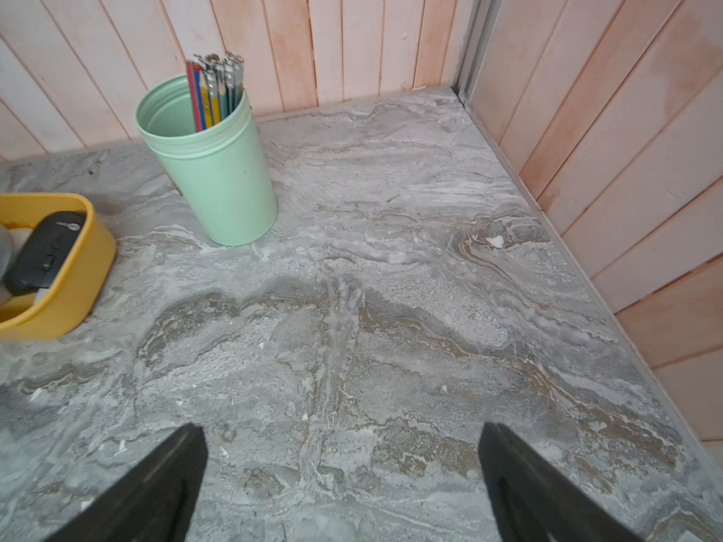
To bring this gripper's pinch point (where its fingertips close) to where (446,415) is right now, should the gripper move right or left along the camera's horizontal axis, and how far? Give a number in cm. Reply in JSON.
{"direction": "right", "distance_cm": 8.8}

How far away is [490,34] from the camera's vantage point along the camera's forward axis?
0.529m

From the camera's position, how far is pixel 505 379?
0.328m

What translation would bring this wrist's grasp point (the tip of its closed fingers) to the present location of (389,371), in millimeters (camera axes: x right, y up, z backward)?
(33, -51, -234)

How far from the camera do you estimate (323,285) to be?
0.378 metres

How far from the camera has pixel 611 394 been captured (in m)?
0.324

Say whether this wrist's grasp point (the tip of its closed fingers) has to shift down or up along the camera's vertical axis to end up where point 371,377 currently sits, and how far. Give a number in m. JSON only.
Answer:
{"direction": "down", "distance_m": 0.056}

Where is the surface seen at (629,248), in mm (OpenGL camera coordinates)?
(325, 26, -388)

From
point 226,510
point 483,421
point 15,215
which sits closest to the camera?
point 226,510

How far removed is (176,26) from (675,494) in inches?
30.54

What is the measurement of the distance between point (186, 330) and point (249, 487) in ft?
0.570

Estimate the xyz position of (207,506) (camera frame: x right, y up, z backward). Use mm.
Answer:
(-140, -199, -269)

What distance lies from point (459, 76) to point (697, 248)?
1.485 ft

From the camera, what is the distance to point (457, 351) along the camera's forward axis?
0.341 m

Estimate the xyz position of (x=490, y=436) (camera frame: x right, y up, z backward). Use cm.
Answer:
(3.8, -4.6, -9.2)

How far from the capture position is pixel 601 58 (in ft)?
1.231

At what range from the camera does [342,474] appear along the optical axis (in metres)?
0.284

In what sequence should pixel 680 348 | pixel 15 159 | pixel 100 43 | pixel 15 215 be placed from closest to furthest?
pixel 680 348, pixel 15 215, pixel 100 43, pixel 15 159

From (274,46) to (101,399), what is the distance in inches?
20.62

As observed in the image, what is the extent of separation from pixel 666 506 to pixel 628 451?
41mm

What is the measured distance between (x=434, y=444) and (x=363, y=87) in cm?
56.3

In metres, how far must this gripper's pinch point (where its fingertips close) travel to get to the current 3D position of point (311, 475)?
0.231

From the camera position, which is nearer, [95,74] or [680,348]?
[680,348]

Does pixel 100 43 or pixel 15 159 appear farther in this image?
pixel 15 159

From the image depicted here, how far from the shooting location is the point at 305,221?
425mm

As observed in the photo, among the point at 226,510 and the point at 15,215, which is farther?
the point at 15,215

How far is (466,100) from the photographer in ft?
2.034
